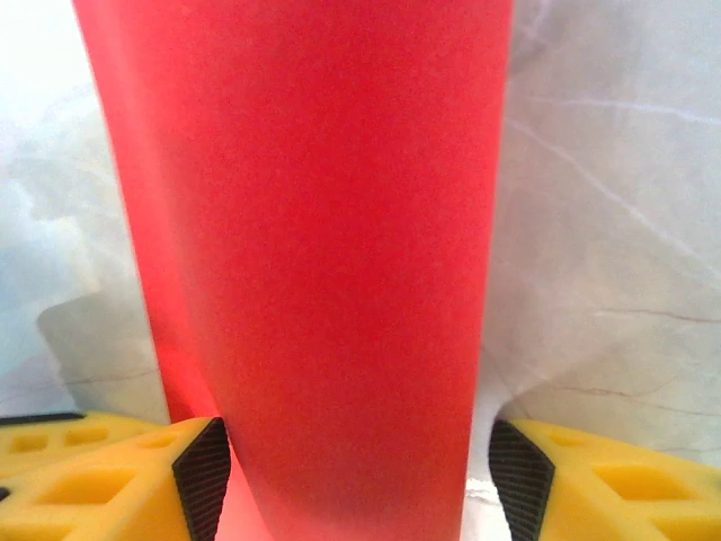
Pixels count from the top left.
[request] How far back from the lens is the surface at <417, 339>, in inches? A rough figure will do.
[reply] 3 in
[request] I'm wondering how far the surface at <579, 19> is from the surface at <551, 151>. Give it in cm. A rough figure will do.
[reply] 2 cm
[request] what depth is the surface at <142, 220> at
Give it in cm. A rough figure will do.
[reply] 10 cm
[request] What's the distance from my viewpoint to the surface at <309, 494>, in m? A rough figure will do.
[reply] 0.10 m
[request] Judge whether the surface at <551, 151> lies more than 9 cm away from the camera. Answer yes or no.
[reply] No
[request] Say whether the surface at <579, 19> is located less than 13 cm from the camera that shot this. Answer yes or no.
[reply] Yes
